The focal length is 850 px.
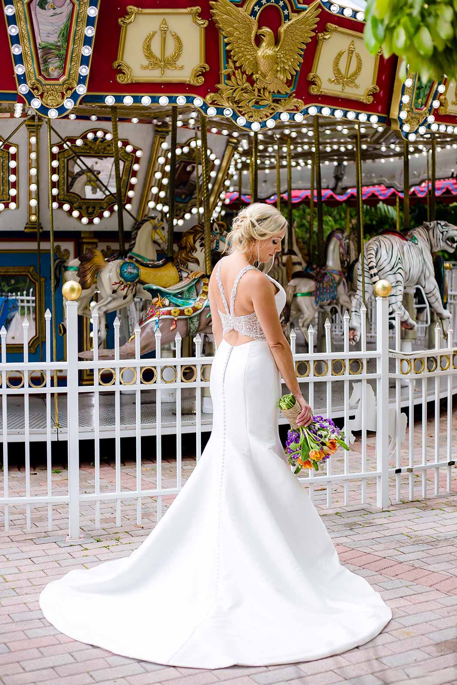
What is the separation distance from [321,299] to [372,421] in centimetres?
441

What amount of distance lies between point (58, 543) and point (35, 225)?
4884 mm

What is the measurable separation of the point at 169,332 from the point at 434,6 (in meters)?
5.82

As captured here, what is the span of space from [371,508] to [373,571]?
1376 mm

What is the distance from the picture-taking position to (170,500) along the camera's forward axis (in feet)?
21.2

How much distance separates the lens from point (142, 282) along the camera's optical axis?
29.2 ft

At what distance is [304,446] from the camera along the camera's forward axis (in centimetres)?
419

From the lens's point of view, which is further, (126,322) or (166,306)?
(126,322)

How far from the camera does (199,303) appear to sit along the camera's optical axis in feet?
27.7

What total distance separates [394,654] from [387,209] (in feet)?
48.9

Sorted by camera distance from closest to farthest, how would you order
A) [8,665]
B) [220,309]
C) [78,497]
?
[8,665], [220,309], [78,497]

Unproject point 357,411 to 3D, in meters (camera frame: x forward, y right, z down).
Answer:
(6.17, 0.94, 0.50)

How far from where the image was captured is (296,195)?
17.3 meters

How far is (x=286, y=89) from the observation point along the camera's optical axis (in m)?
7.45

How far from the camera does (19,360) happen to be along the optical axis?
380 inches

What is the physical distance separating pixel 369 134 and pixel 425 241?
5.13 feet

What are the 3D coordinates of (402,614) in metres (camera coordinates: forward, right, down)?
(4.12, 0.85, 1.33)

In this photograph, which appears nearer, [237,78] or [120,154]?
[237,78]

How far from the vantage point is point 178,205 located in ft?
34.0

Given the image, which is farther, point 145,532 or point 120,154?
point 120,154

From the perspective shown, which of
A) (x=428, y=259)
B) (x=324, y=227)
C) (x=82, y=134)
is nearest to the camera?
(x=82, y=134)

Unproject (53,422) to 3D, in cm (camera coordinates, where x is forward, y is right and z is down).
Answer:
(782, -162, 74)

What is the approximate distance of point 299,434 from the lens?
421cm
